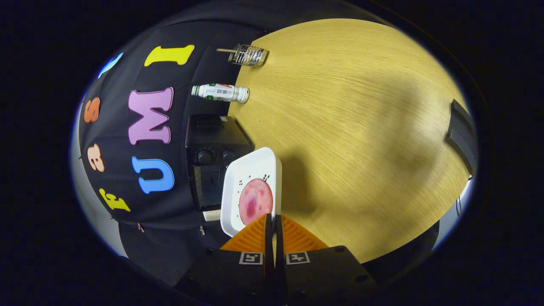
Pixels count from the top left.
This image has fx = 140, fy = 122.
[request] Where in the image can you see a white plastic bottle? (Use 'not visible' if it's out of view.)
[reply] [220, 92]
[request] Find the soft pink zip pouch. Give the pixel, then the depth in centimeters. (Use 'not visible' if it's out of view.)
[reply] not visible
[request] Determine whether the spot at [254, 56] is located at a distance greater than 20 centimeters from the camera. (Y/N)
[reply] Y.
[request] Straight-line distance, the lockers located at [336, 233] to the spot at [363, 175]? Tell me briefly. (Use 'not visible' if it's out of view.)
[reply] not visible
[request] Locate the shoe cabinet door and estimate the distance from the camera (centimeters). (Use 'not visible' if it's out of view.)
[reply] not visible
[request] Give the pixel coordinates of the light wood-grain table. (Use 'not visible' if it's out of view.)
[reply] [352, 127]
